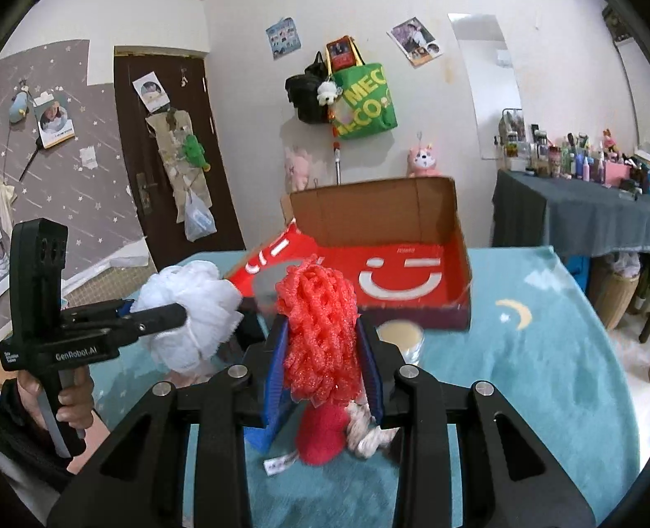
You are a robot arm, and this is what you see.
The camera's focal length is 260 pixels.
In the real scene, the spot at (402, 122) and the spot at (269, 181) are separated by 0.97m, point to point.
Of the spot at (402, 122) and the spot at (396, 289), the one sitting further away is the spot at (402, 122).
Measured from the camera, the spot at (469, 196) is 1.22m away.
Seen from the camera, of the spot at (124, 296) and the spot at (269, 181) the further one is the spot at (269, 181).
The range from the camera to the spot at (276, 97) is 1.38m.
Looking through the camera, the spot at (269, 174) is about 1.66m away.
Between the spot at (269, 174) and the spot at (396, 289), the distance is 1.53m.
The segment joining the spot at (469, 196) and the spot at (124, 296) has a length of 1.95m.
